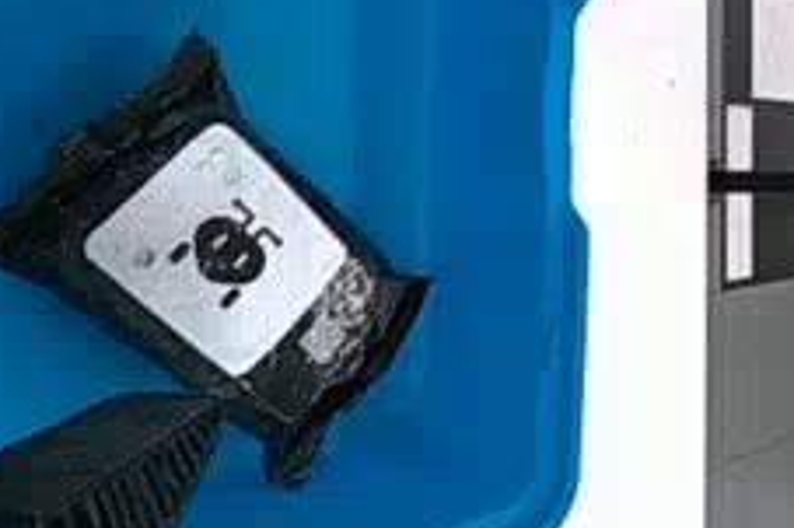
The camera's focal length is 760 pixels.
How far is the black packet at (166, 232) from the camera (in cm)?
24.3
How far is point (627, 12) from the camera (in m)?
0.408
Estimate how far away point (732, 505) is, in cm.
177.2
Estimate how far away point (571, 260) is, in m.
0.283
